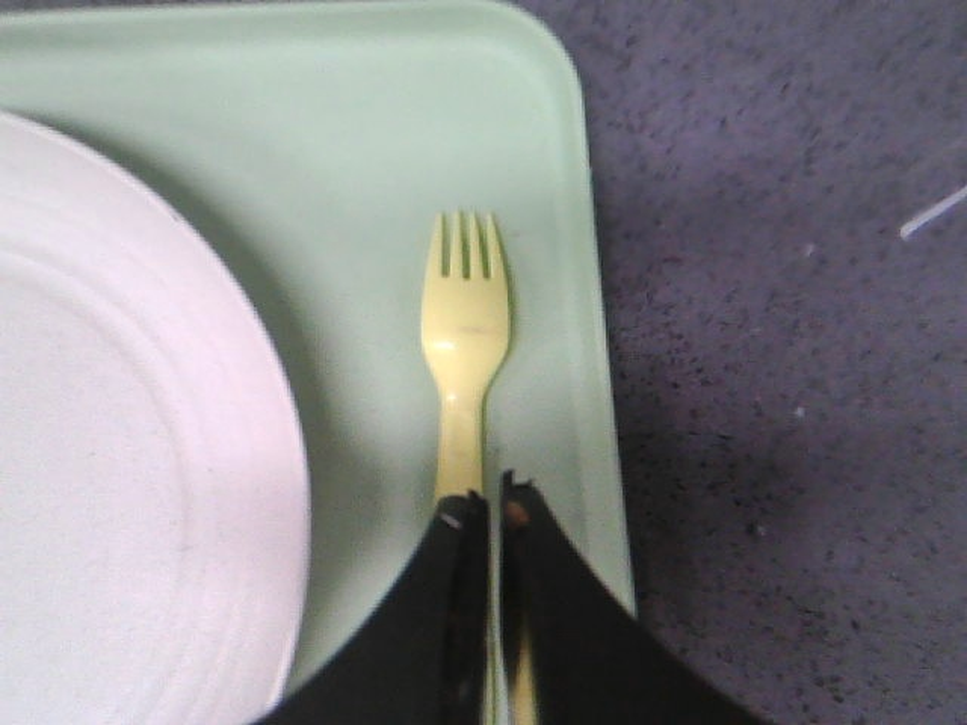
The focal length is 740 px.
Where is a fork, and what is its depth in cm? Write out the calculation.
Position in the image: (464, 331)
Endpoints: (425, 355), (505, 355)
Apparent size = 505 - 425 = 80 px
Real size ≈ 2.3 cm
Distance = focal length · real size / apparent size = 740 · 2.3 / 80 = 21.3 cm
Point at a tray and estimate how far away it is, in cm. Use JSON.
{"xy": [310, 132], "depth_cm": 23.1}
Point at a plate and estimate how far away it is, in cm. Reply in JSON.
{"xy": [156, 479], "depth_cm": 20.9}
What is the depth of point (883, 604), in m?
0.219
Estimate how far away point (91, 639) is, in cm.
20.2
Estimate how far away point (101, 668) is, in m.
0.201
